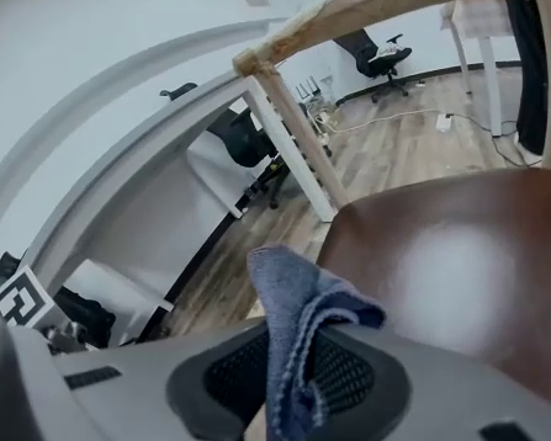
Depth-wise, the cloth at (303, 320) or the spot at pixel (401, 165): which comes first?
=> The nearer one is the cloth at (303, 320).
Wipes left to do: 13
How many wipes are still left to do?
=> There are 13 wipes left to do.
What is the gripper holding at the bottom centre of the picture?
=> It is a bluish-grey cloth.
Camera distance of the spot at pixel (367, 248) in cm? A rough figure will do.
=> Its depth is about 21 centimetres.
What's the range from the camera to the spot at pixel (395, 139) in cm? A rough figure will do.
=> I'd estimate 107 centimetres.
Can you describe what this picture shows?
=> A gripper holds a bluish-grey cloth beside a chair with a brown seat and a wooden frame, in a room with a wood-look floor, white tables and black office chairs.
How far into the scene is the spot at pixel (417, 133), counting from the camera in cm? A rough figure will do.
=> Approximately 97 centimetres.
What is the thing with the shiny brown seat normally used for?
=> Sitting on
